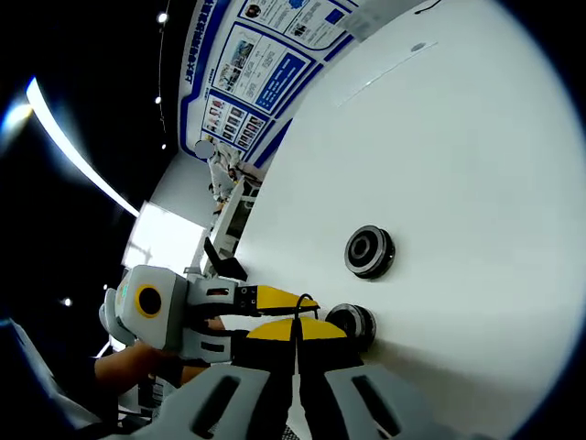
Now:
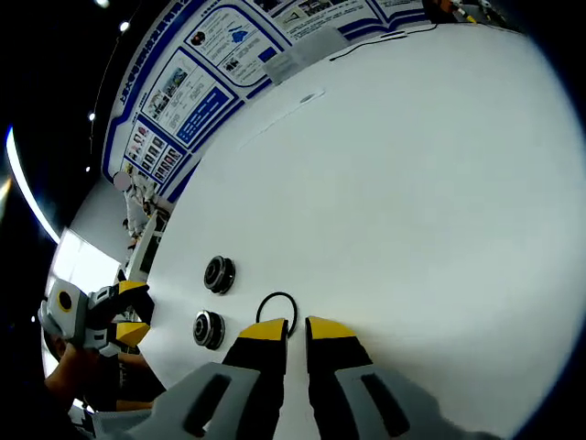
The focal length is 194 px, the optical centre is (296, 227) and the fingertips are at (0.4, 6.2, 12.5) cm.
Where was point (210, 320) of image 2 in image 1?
[361, 320]
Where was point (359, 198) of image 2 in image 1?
out of view
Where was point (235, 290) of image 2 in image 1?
[395, 274]
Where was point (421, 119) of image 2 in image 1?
out of view
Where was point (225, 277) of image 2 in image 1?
[385, 258]
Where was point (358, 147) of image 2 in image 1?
out of view
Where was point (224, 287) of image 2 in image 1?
[380, 271]
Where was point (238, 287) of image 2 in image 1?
[399, 270]
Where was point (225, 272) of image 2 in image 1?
[386, 251]
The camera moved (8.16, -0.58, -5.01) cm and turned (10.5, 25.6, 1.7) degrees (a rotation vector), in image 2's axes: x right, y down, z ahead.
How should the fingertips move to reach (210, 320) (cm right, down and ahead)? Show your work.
Match in image 1: (361, 320)
Lens distortion: too large to triangulate
Estimated depth ≈ 16.7 cm
Right of the camera ≈ -8.8 cm
Down from the camera ≈ 9.4 cm
From the fingertips = (right, down, depth) - fingertips = (-8.8, 9.4, 16.7) - (0.4, 6.2, 12.5) = (-9.2, 3.2, 4.2) cm
If I closed now, would that point be between the fingertips? no
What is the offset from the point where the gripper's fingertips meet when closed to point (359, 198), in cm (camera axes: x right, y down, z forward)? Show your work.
Match in image 1: out of view, so can't triangulate
Estimated depth ≈ 15.2 cm
Right of the camera ≈ 5.1 cm
Down from the camera ≈ -2.4 cm
From the fingertips = (right, down, depth) - fingertips = (5.1, -2.4, 15.2) - (0.4, 6.2, 12.5) = (4.7, -8.6, 2.7) cm
If I closed now, would that point be between the fingertips? no
